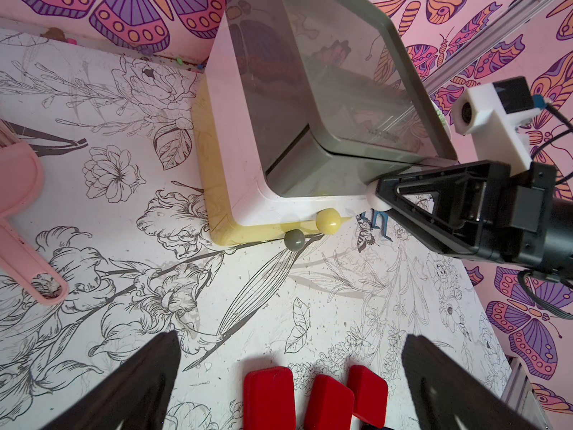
Input: Quick one: depth of the point at 448,211?
Output: The camera is 19.5 cm from the point at 448,211.
Input: Depth reading at the point at 392,57?
Output: Maybe 27.1 cm.
Input: If I'm looking through this camera, how far away is the point at 202,278?
Output: Roughly 28.0 cm from the viewpoint.
